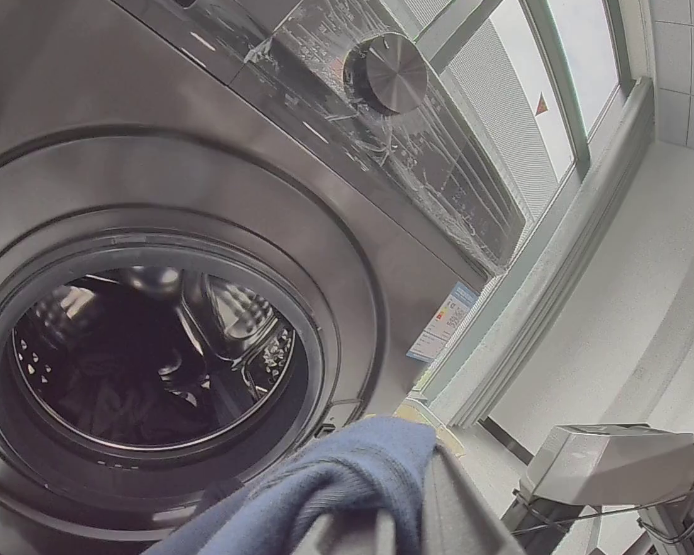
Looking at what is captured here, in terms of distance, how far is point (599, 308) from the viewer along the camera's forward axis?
6.258ft

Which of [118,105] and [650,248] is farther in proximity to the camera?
[650,248]

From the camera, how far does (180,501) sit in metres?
0.316

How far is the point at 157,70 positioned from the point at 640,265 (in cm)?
274.7

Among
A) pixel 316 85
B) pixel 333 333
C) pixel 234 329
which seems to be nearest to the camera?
pixel 316 85

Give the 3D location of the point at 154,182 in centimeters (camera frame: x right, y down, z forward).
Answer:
(-12.4, -5.8, 19.1)

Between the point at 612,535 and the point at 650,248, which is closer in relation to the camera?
the point at 612,535

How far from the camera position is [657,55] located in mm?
1308

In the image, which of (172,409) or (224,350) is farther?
(224,350)

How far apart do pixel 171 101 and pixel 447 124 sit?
219 millimetres

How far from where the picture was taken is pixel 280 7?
160mm

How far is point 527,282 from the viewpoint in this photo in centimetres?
181.8

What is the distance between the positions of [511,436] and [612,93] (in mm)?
2726

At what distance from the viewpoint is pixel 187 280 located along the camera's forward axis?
0.515 m

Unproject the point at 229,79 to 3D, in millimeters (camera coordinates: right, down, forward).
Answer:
(-74, -117, 175)

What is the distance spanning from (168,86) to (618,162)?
252.0 centimetres

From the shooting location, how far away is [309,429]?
14.50 inches

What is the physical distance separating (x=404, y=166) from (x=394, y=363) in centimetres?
23.3

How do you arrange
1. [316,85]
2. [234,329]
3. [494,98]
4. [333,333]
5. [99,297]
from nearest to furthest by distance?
[316,85], [333,333], [99,297], [234,329], [494,98]

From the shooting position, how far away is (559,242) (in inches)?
68.87

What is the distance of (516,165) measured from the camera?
1567mm

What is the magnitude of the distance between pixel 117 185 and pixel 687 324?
2788mm

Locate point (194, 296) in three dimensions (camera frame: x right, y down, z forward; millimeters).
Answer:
(-260, 32, 538)
